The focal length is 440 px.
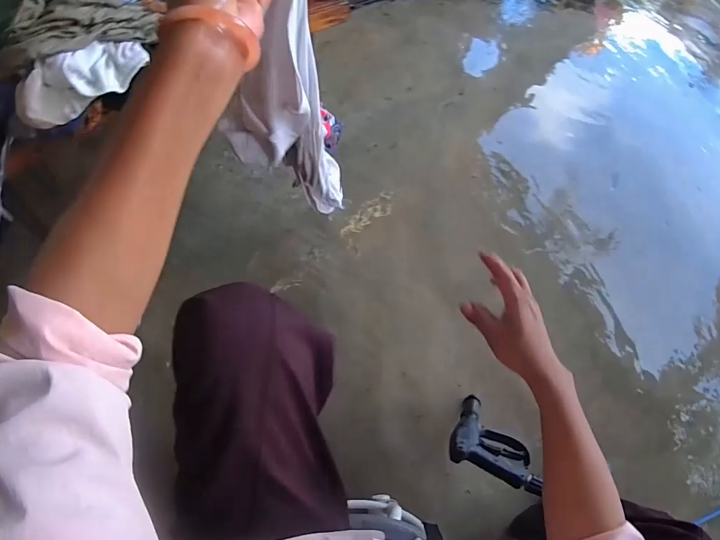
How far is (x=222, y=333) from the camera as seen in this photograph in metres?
0.380

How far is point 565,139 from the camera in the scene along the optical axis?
1526mm

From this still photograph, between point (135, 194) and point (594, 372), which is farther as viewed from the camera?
point (594, 372)

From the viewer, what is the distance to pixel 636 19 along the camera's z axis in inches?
66.07

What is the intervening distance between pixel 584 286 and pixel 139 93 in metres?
1.056

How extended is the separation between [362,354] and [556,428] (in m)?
0.529

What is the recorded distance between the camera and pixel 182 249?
95.9cm

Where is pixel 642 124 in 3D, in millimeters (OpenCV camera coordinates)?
(1049, -500, 1321)

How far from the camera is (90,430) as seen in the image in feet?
0.610

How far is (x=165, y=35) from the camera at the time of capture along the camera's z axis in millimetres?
209

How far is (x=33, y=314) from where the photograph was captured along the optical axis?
19.4cm

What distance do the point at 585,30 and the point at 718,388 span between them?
1609 millimetres

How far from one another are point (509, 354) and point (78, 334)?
1.220 ft

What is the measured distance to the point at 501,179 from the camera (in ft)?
3.607

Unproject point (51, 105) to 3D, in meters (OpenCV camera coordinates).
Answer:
(-0.516, -0.258, 0.566)

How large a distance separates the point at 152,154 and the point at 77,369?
0.128m

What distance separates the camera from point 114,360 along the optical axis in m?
0.237

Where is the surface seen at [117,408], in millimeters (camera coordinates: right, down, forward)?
(-138, 84, 219)

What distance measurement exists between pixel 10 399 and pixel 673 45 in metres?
2.519
